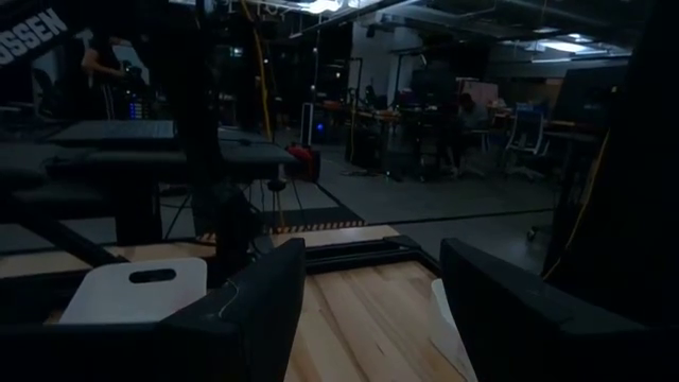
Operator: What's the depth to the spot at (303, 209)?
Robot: In this image, the depth of the spot at (303, 209) is roughly 10.8 feet.
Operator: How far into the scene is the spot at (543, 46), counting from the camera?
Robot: The z-distance from the camera to the spot at (543, 46) is 16.7 feet.
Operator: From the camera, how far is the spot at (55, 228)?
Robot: The camera sees the spot at (55, 228) at a depth of 1.5 feet.
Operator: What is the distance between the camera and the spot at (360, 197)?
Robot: In this image, the depth of the spot at (360, 197) is roughly 12.5 feet.
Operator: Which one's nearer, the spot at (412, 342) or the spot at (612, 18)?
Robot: Weighing the spot at (412, 342) against the spot at (612, 18) for camera distance, the nearer is the spot at (412, 342).
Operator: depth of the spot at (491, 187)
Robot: The spot at (491, 187) sits 15.6 feet from the camera.
